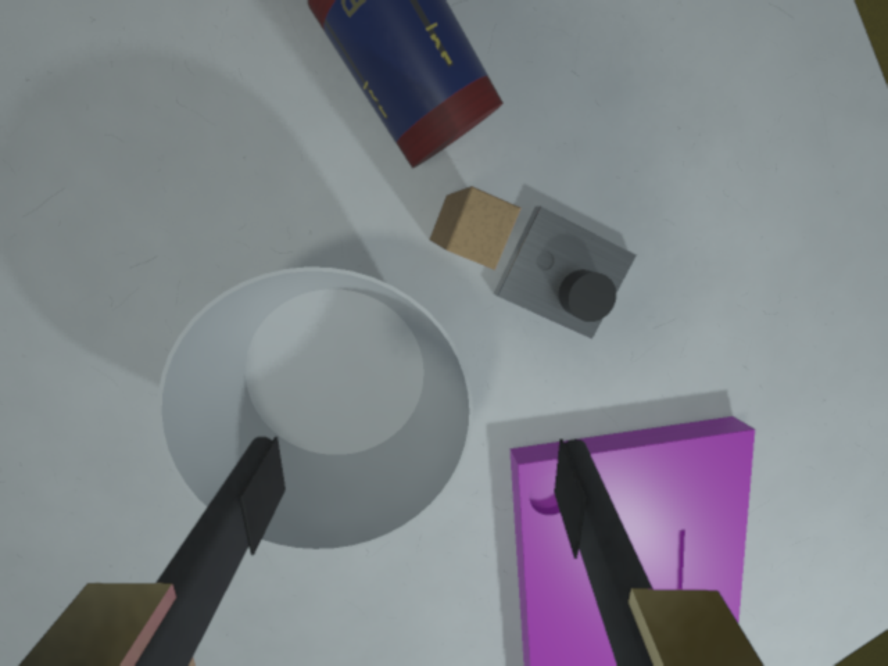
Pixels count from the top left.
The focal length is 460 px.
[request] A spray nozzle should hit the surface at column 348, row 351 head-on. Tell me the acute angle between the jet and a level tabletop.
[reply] 90 deg
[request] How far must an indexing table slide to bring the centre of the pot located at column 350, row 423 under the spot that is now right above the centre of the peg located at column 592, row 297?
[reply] 16.5 centimetres
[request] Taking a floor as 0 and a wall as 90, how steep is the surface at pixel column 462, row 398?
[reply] 78 deg
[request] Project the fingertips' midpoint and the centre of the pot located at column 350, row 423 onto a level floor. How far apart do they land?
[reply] 4.6 centimetres
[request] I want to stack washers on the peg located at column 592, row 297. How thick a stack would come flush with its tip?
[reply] 1.8 centimetres
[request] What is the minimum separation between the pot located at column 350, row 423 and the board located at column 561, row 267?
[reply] 5.2 centimetres
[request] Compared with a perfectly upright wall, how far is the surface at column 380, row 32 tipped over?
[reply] 68 deg
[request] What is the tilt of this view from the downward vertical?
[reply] 16 deg
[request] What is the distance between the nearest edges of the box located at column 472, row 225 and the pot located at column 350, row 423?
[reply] 2.7 centimetres
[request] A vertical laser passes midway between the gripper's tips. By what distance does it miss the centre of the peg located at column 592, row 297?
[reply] 11.9 centimetres
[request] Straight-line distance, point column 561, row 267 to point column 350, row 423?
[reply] 17.0 centimetres
